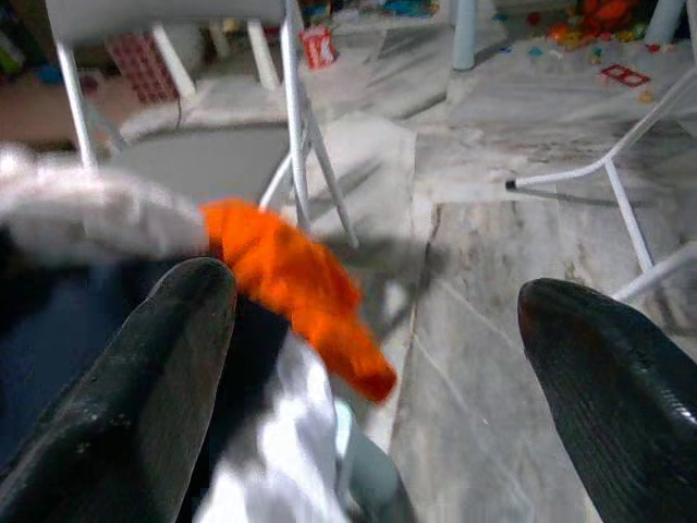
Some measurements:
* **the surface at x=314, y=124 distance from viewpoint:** 79 centimetres
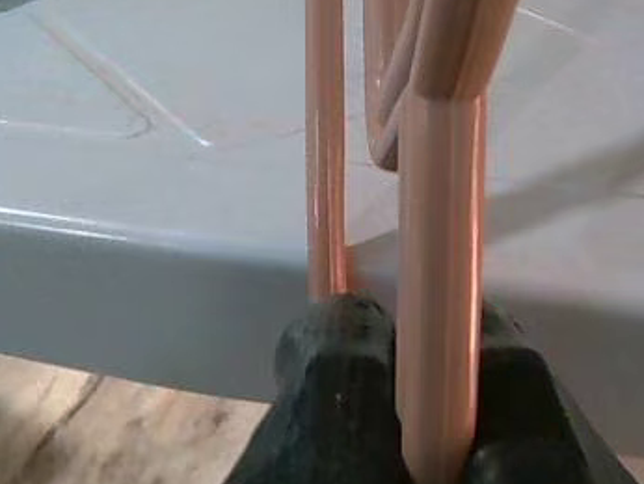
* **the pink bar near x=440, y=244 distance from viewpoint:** 6 centimetres
